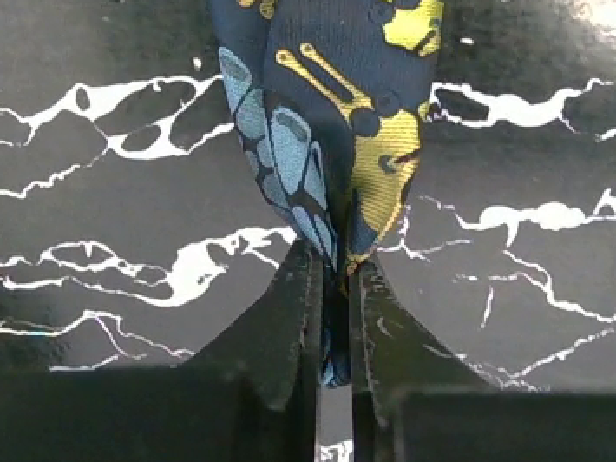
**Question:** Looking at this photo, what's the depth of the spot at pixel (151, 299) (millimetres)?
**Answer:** 233 mm.

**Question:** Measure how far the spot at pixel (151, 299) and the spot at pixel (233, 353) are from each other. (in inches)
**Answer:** 6.0 in.

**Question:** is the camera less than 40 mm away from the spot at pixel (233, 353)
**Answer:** Nope.

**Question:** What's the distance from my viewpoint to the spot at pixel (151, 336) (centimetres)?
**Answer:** 24.2 cm.

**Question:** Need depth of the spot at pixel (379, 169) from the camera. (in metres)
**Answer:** 0.129 m.

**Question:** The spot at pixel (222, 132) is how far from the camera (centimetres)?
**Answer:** 19.4 cm.

